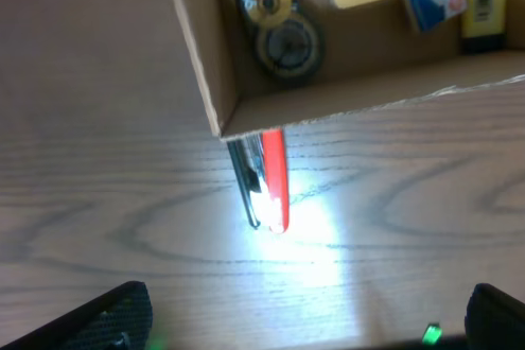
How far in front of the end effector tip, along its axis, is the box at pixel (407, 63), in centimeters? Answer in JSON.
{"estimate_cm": 18.4}
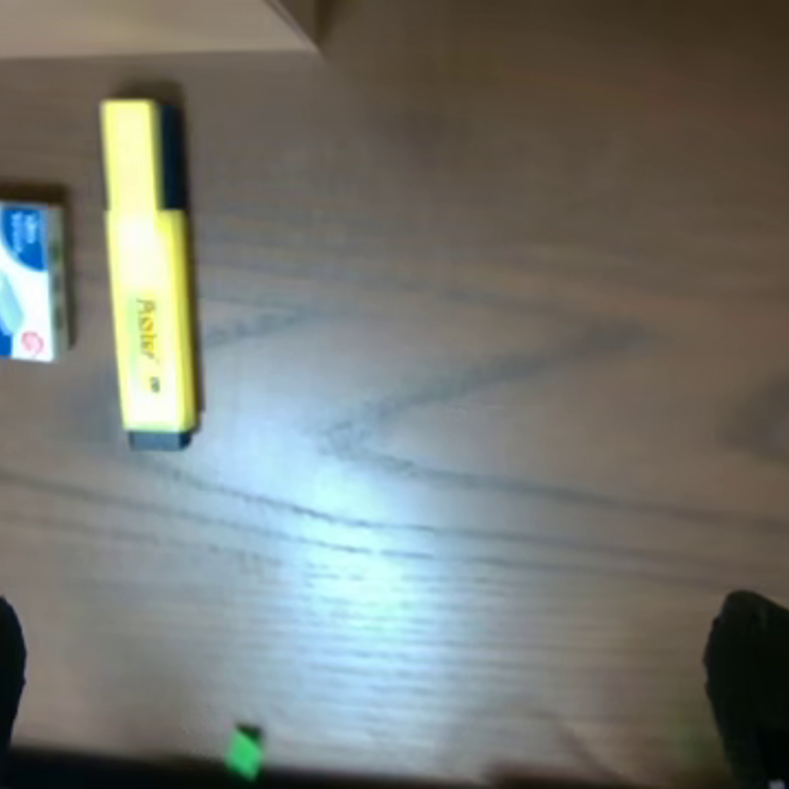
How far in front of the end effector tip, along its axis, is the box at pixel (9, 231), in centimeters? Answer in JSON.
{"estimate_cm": 15.7}
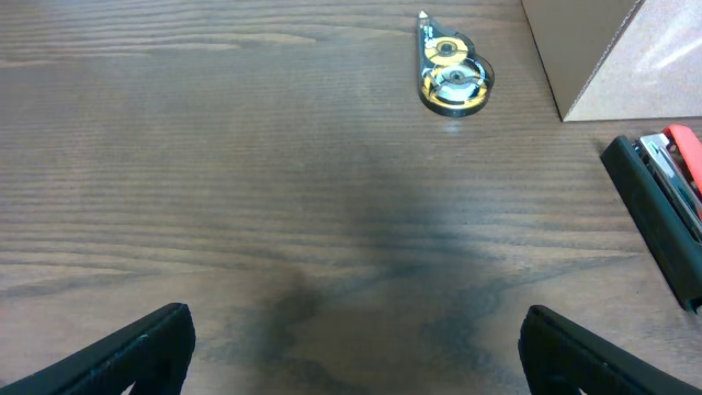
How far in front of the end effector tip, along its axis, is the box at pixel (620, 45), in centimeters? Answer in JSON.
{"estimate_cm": 11.1}
